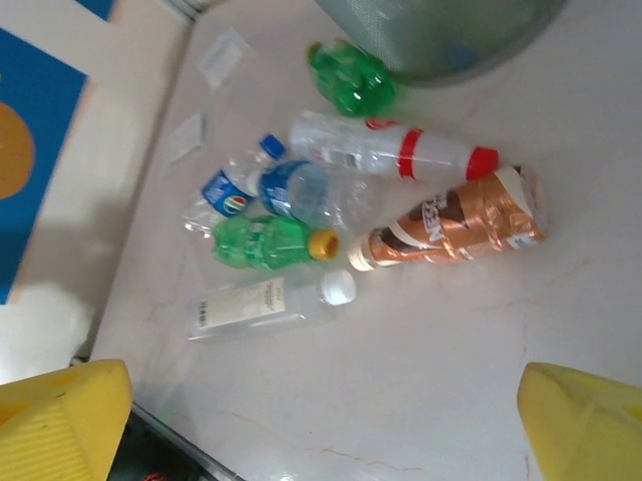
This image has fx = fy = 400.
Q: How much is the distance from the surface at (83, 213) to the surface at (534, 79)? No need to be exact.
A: 721 millimetres
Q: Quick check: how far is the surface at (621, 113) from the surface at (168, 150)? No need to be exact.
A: 643 millimetres
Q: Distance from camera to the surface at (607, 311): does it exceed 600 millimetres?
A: no
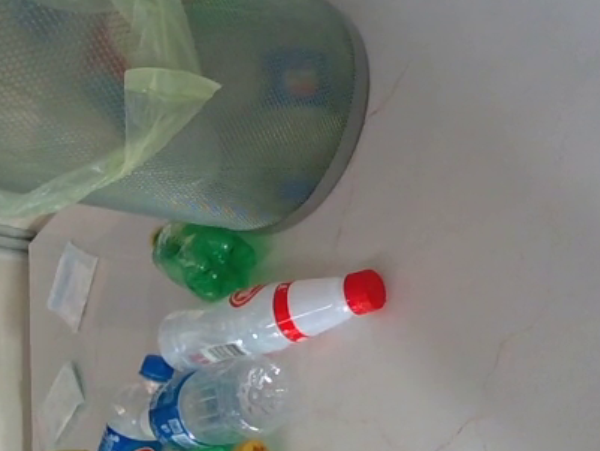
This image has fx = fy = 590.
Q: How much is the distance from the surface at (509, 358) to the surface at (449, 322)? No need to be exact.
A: 48 millimetres
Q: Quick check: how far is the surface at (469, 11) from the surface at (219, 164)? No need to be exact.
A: 205 millimetres
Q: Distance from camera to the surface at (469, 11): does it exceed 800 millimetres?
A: no
